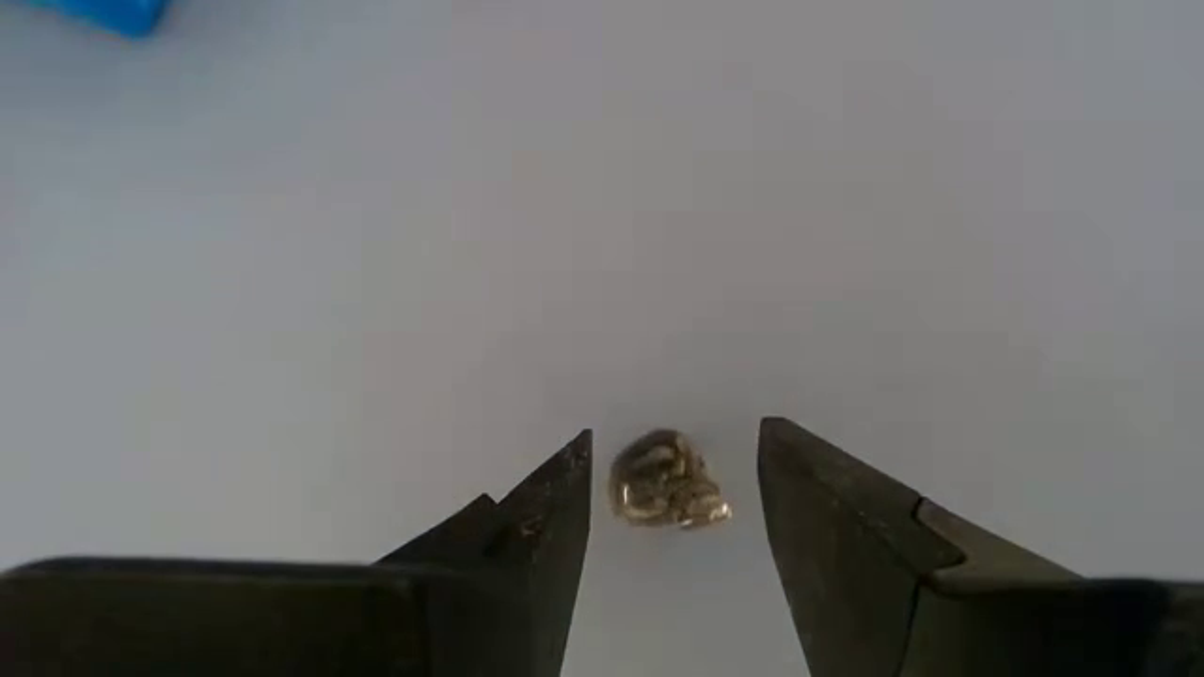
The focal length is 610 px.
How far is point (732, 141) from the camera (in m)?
0.14
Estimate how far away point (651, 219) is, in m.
0.14
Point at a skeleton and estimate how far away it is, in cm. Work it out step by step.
Position in the image: (663, 486)
Edge pixels: (619, 516), (703, 467)
Apparent size = sqrt((703 - 619)^2 + (516 - 467)^2) = 97 px
Actual size ≈ 2.2 cm
Distance from the camera = focal length * actual size / apparent size = 610 * 2.2 / 97 = 13.8 cm
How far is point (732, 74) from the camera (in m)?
0.14
